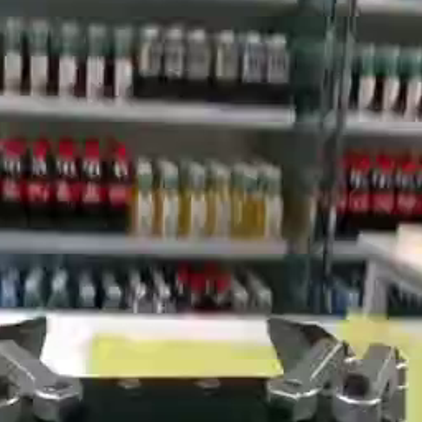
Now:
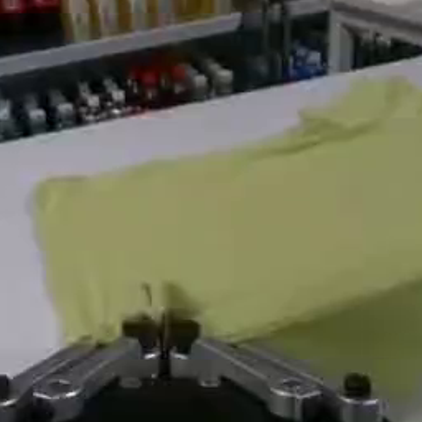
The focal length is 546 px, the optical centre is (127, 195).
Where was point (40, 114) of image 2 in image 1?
[90, 292]
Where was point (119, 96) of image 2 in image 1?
[165, 292]
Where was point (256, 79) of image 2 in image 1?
[296, 307]
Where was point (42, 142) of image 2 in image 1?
[90, 315]
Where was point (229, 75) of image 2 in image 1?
[269, 296]
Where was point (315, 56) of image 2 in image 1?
[353, 298]
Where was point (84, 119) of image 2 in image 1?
[129, 305]
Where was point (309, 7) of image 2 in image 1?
[349, 252]
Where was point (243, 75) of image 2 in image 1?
[284, 300]
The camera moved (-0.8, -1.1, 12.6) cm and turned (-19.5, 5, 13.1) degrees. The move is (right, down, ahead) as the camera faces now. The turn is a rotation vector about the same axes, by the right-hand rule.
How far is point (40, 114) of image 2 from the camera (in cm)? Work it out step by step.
Same point in image 1: (90, 292)
Lens distortion: small
Without the rotation = (90, 292) rotated by (19.5, -5, -13.1) degrees = (44, 117)
Parallax in x = 44 - 40 = 4 px, too small to triangulate
Estimated depth ≈ 136.7 cm
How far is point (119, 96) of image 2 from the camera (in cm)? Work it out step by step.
Same point in image 1: (165, 292)
Lens distortion: small
Without the rotation = (165, 292) rotated by (19.5, -5, -13.1) degrees = (117, 100)
Parallax in y = 100 - 96 = 4 px, too small to triangulate
Estimated depth ≈ 138.6 cm
